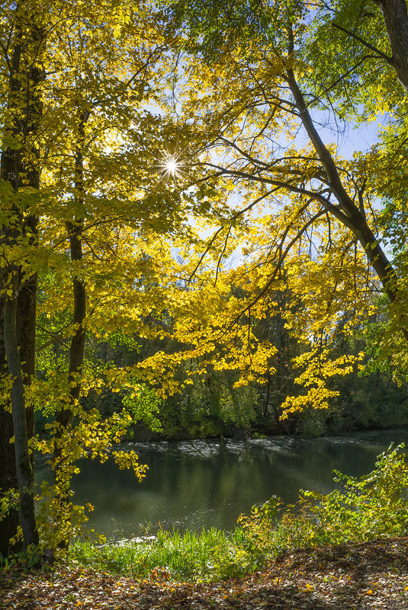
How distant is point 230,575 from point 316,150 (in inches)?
262

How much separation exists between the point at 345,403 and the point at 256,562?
69.0ft

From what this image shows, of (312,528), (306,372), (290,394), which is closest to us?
(312,528)

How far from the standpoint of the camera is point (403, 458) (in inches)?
262

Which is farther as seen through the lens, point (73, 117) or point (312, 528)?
point (312, 528)

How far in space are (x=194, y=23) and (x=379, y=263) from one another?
14.3 feet

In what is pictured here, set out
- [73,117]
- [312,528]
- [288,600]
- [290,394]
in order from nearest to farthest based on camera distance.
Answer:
[288,600], [73,117], [312,528], [290,394]

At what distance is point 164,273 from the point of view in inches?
249

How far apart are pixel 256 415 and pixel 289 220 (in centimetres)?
1844

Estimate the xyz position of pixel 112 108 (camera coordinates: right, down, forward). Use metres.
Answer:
(-1.00, -2.16, 4.33)

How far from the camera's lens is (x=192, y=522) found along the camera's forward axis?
10227mm

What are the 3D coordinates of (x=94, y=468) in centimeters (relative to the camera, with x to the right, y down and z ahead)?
(-464, 697, 1680)

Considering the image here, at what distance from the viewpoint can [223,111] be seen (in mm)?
6395

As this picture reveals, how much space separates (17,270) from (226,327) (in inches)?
134

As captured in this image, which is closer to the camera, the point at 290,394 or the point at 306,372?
the point at 306,372

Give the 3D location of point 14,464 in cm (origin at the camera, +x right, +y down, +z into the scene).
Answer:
(-267, 225, 557)

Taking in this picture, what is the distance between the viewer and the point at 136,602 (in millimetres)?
3814

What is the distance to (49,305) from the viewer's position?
6.88 metres

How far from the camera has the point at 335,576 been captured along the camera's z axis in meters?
4.23

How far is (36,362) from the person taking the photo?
9.57 meters

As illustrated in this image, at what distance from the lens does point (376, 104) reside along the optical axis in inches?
312

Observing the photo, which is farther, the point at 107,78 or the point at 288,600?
the point at 107,78

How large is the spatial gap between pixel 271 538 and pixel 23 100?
7469 millimetres
